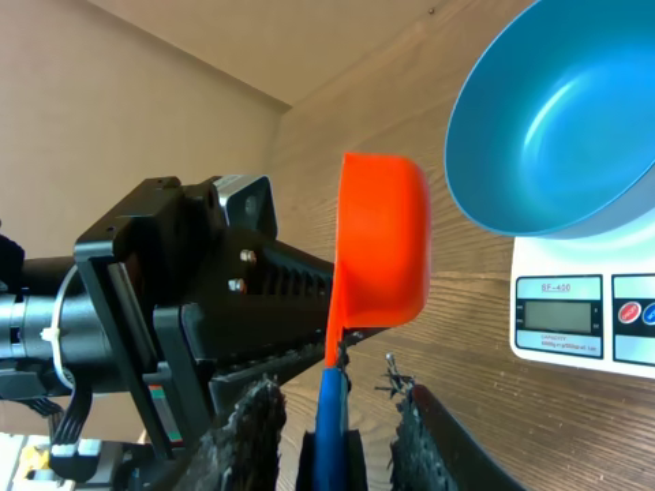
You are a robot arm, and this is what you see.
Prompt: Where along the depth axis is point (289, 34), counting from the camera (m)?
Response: 0.73

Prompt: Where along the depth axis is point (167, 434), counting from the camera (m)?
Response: 0.16

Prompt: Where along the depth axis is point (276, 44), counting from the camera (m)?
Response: 0.76

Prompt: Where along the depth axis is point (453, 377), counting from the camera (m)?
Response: 0.40

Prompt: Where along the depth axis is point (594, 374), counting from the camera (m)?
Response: 0.29

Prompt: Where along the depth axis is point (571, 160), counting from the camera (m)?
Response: 0.31

